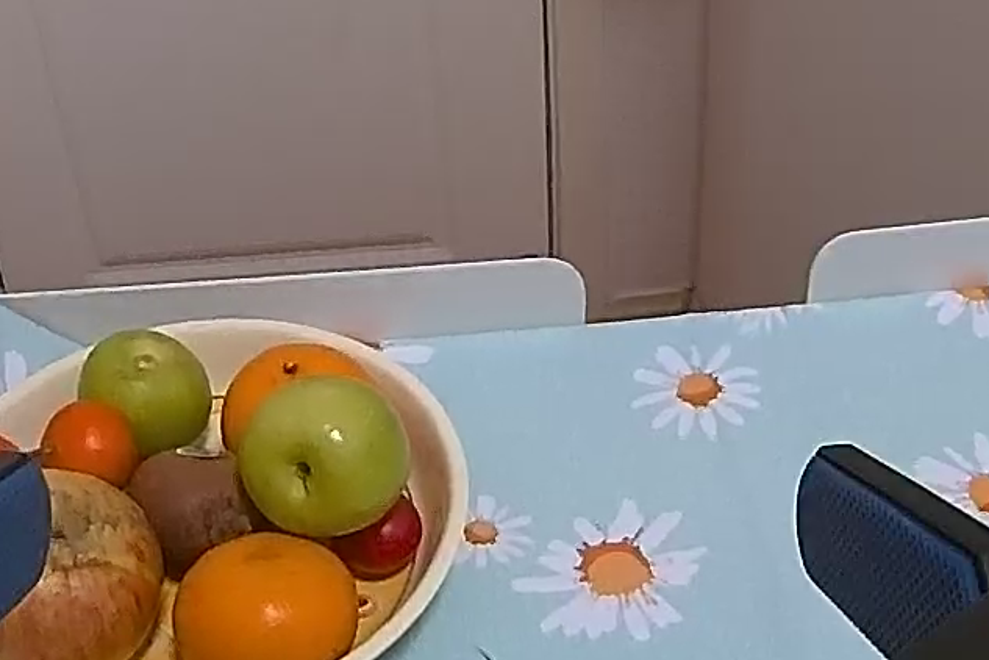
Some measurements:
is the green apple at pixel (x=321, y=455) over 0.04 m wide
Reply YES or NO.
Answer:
YES
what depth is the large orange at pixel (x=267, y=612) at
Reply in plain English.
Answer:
It's roughly 0.337 m from the lens.
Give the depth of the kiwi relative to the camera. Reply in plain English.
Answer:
I'd estimate 0.376 m.
